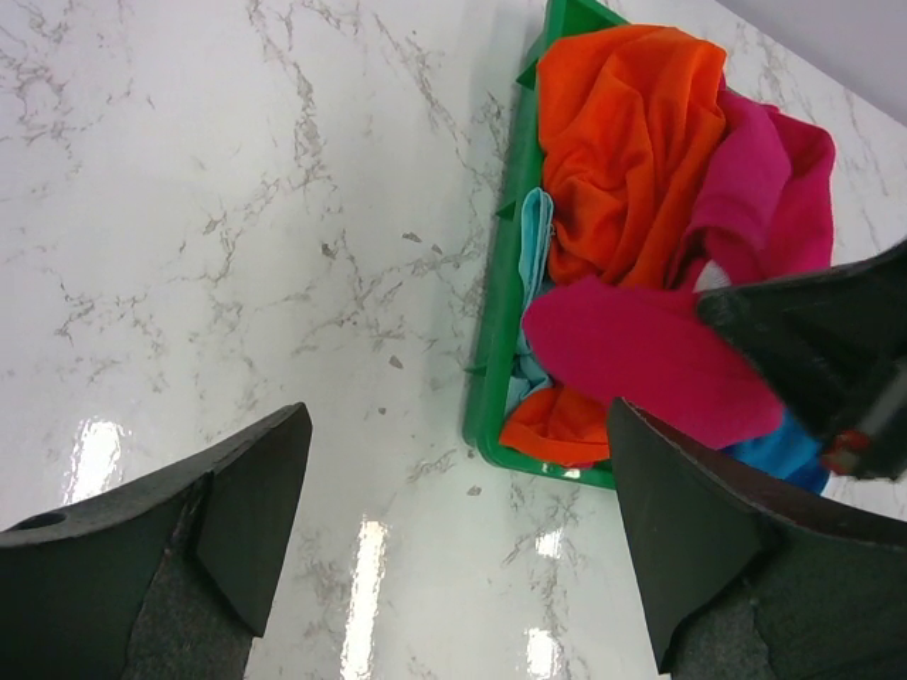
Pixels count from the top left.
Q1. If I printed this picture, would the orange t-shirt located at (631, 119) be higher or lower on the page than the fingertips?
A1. higher

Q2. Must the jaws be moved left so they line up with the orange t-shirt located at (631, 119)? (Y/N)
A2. N

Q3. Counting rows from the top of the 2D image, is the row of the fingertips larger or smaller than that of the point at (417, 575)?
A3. smaller

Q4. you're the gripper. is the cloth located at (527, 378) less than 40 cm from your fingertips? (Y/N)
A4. Y

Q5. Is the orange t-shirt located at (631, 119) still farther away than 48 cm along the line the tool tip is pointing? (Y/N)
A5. N

